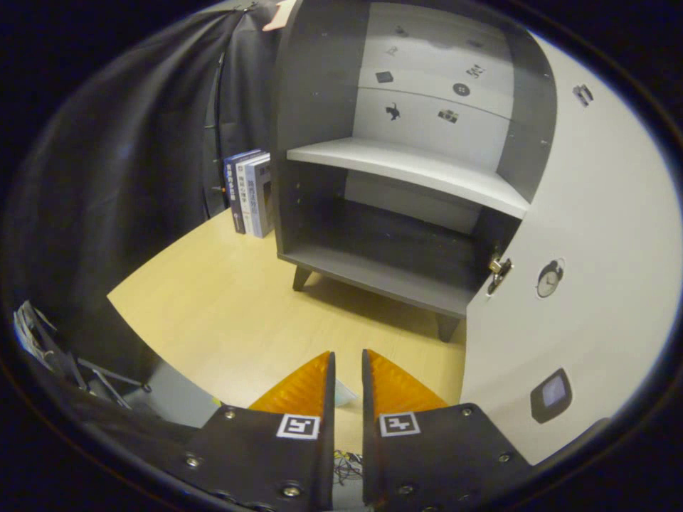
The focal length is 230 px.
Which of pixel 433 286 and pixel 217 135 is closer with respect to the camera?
pixel 433 286

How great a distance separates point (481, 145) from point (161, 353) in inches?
33.13

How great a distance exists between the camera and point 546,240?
0.164 meters

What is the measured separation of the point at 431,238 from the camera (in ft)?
1.626

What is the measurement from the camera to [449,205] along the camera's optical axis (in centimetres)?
52.0

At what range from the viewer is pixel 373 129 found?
1.499 feet

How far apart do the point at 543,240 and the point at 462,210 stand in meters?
0.372

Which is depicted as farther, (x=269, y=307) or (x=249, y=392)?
(x=269, y=307)

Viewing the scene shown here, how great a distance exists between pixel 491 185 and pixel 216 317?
579mm

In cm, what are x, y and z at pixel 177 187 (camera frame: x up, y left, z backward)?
(33.8, 68.7, -76.0)

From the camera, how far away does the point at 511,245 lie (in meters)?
0.244

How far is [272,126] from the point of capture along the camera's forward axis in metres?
0.257

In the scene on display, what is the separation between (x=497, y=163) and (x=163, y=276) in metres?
0.890

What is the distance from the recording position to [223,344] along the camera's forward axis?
0.384m

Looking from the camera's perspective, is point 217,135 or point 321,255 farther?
point 217,135

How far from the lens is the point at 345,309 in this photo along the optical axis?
479 millimetres

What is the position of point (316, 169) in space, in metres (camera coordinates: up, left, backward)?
(0.182, 0.046, -0.399)

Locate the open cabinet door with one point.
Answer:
(572, 284)
